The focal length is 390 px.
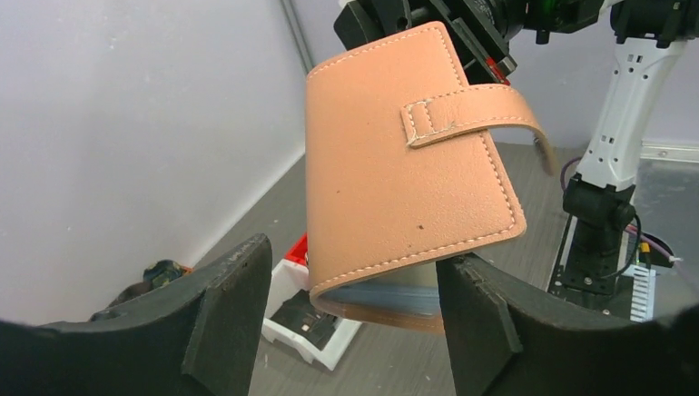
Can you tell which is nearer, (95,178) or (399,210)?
(399,210)

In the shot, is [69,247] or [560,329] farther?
[69,247]

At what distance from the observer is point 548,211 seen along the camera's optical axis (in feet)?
2.387

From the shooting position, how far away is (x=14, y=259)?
2.139ft

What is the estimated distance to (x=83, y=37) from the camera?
68.7cm

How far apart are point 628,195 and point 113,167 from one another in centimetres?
87.0

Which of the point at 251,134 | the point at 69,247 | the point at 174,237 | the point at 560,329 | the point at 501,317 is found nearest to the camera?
the point at 560,329

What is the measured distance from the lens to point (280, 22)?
3.373ft

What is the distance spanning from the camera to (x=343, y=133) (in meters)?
0.152

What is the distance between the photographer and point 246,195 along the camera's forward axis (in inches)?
40.16

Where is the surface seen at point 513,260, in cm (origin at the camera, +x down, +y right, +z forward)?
(10.7, 28.3, 67.0)

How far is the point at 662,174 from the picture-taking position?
0.715m

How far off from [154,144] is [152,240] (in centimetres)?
20.0

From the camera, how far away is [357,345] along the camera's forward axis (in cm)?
63.2

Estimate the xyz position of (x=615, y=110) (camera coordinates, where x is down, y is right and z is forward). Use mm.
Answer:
(-114, 344, 496)

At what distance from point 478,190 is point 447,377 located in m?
0.512

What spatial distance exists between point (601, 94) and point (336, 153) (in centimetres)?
82.5

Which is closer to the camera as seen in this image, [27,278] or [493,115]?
[493,115]

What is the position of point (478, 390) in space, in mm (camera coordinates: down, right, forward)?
(47, 32, 95)

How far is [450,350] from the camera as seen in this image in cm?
12.4

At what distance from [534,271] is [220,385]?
647 millimetres

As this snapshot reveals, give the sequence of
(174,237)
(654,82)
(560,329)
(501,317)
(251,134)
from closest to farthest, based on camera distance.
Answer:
(560,329) < (501,317) < (654,82) < (174,237) < (251,134)

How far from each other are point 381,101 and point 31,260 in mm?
768
